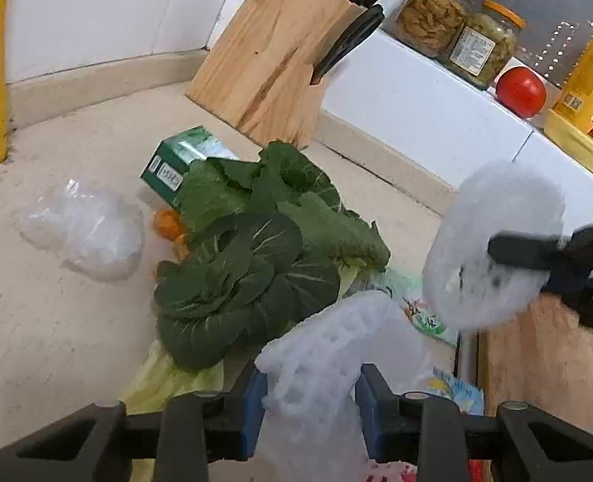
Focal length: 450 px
Operator: Let me know the depth of point (x=481, y=36). (in centimetres) A rough figure will do. Leave out the unit.
Robot: 52
Operator: Tell me how far into the scene point (x=584, y=338) sits, measured from the camera. (in centimetres) A rough figure will do. Leave out the unit.
Robot: 45
Operator: Which sits further from the lens, point (x=75, y=123) or point (x=449, y=255)?
Robot: point (x=75, y=123)
Operator: What is the distance between point (x=449, y=255) and point (x=75, y=123), measured point to point, in centimetres? A rough figure will do. Leave out the unit.
Robot: 36
Operator: What depth does the camera see point (x=113, y=211) at, in centimetres? A rough figure will do. Leave out the unit.
Robot: 27
